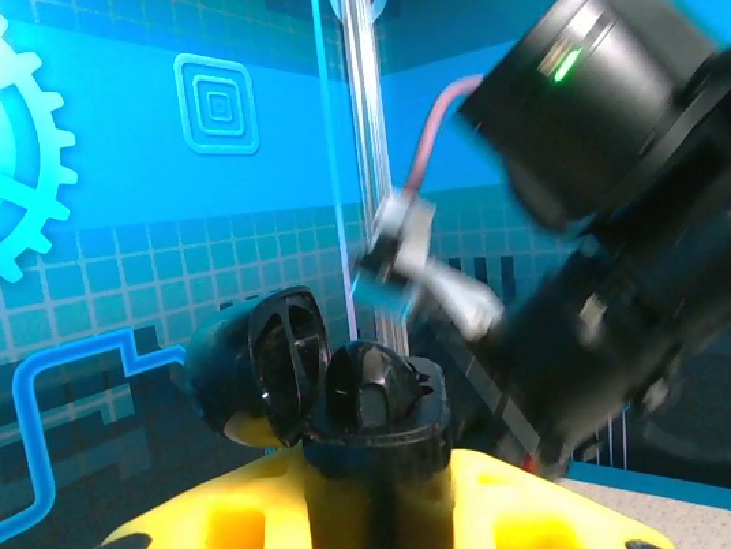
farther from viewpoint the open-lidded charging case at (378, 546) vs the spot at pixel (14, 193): the spot at pixel (14, 193)
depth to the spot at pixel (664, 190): 17.4 cm
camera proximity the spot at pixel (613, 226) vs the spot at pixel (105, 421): the spot at pixel (613, 226)
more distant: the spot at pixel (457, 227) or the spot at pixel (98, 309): the spot at pixel (457, 227)
